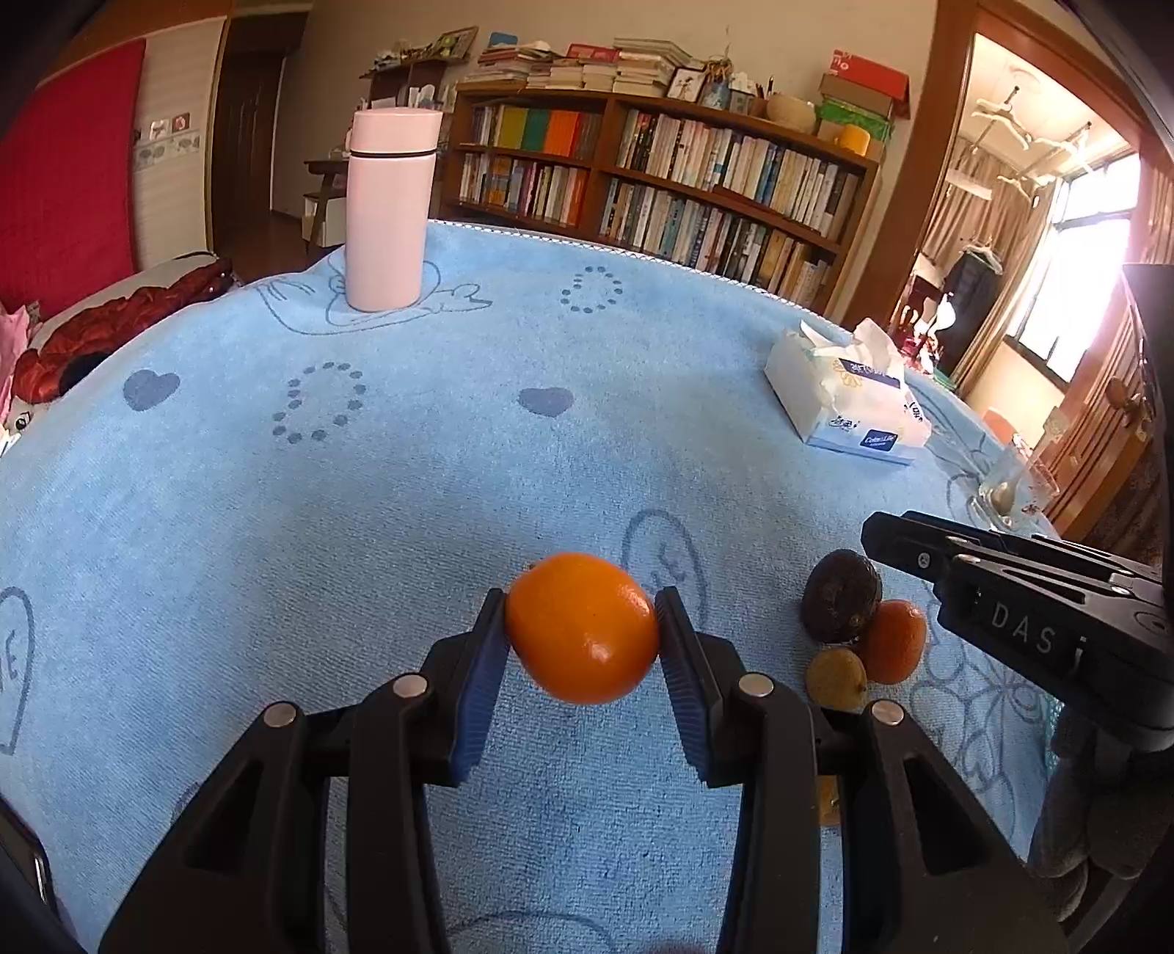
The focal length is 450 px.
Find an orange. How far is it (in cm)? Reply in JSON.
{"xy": [580, 628], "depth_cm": 10.0}
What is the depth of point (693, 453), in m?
0.247
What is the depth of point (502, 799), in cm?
11.4
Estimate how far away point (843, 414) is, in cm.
26.4
